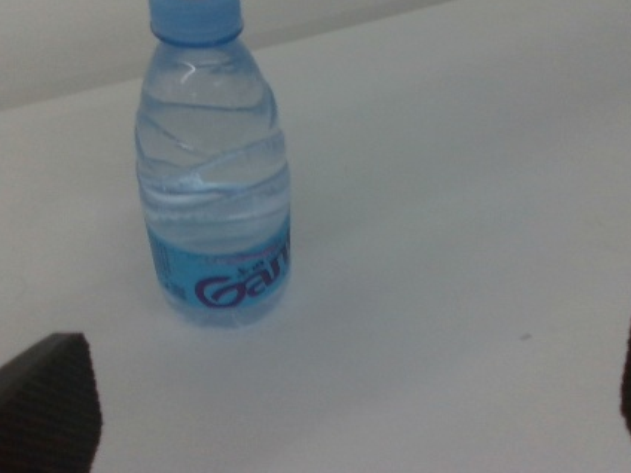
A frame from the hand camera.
For the TCP to reach the bottle, what translation is needed in the TCP frame?
Answer: Left 0.050 m, up 0.003 m, forward 0.148 m
